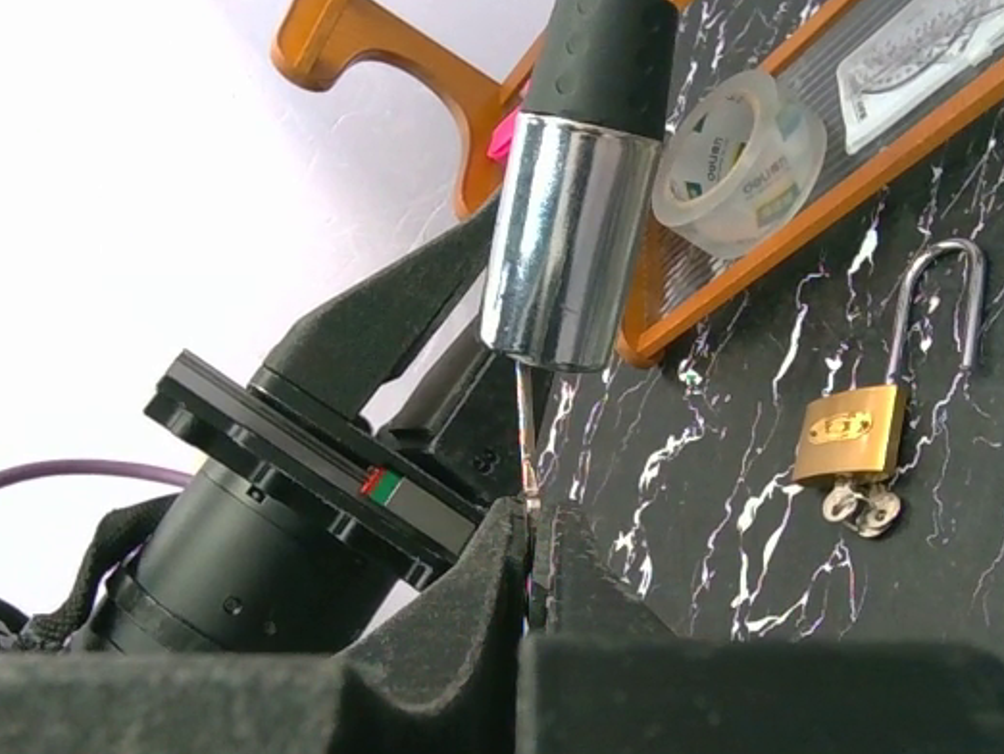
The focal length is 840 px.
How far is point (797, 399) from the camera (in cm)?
46.9
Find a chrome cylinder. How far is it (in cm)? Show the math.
Location: (576, 191)
Opposite edges: (539, 367), (591, 126)
Span in pixels = √((591 − 539)² + (367 − 126)²) = 247 px
True span ≈ 3.9 cm
Distance = focal length × true span ÷ span in pixels = 840 × 3.9 ÷ 247 = 13.3 cm
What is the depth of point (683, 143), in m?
0.56
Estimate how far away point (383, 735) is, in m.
0.04
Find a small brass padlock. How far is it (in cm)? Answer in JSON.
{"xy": [847, 451], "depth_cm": 40.5}
